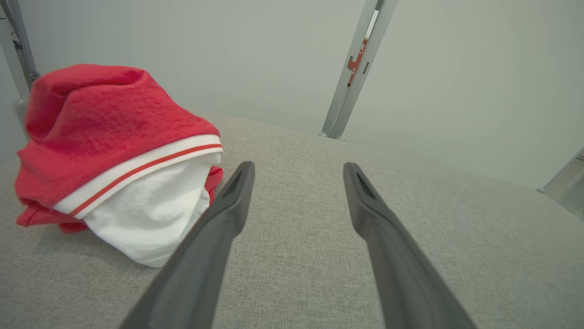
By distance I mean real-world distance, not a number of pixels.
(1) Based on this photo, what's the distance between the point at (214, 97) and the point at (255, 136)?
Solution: approx. 41.8 cm
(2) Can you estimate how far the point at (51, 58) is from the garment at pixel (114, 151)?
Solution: approx. 87.1 cm
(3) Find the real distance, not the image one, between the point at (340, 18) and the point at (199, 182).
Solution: approx. 61.0 cm
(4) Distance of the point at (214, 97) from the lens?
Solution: approx. 73.1 cm
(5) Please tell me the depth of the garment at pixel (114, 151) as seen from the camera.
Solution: approx. 16.2 cm
